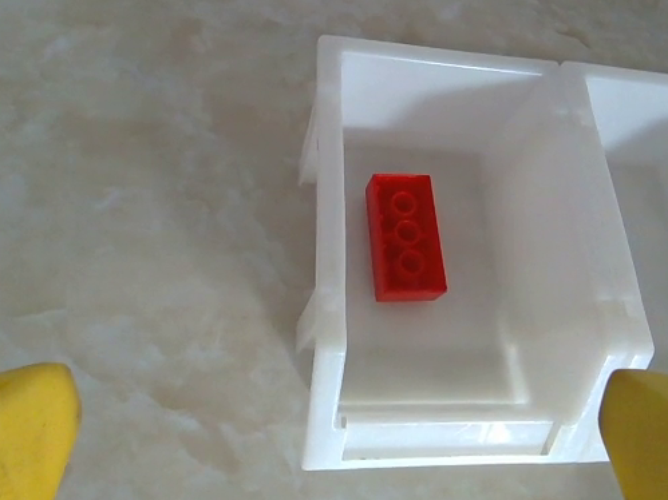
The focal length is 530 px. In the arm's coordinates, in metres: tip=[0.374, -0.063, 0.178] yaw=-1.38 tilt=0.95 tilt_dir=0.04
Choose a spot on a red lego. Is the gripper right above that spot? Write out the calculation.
Red lego: at (407, 264)
Going straight down, the gripper lands at: (261, 440)
Gap right in the image ≈ 0.065 m
Gap up in the image ≈ 0.081 m
Image right, in the arm's axes = (cos(yaw), sin(yaw)) = (cos(-1.38), sin(-1.38)) = (0.190, -0.982)
Image up, in the arm's axes = (-sin(yaw), cos(yaw)) = (0.982, 0.190)
Move = gap right × image right + gap up × image up = 0.065 × (0.190, -0.982) + 0.081 × (0.982, 0.190) = (0.092, -0.048) m
Goal = tip + move = (0.374, -0.063) + (0.092, -0.048) = (0.466, -0.111) m
Length of the move = √(0.092² + (-0.048)²) = 0.104 m
Lined up (within 0.02 m)? 0.104 ≥ 0.02, so no
